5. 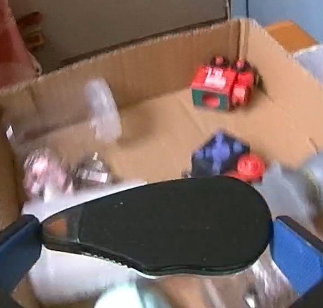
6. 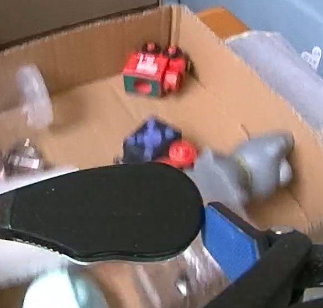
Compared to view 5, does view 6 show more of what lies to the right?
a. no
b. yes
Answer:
b
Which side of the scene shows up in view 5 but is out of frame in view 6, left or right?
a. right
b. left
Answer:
b
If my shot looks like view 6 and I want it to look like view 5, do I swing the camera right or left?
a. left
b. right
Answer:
a
